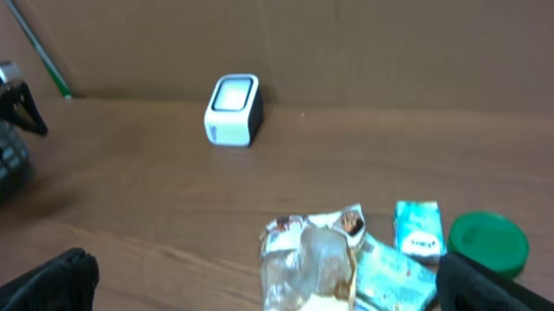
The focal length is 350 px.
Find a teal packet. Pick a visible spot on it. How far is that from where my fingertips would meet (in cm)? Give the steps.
Where the fingertips would meet: pixel (272, 268), depth: about 9.5 cm
Teal packet: pixel (418, 239), depth: about 40.0 cm
Ahead = object depth - fingertip depth = 40.0 - 9.5 = 30.5 cm
Right of the fingertips: about 17.0 cm
Down from the fingertips: about 7.9 cm
Straight-line distance = sqrt(ahead^2 + right^2 + down^2) = sqrt(30.5^2 + 17.0^2 + 7.9^2) = 35.8 cm
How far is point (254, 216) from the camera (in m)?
0.512
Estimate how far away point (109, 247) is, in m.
0.517
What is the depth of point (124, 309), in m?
0.431
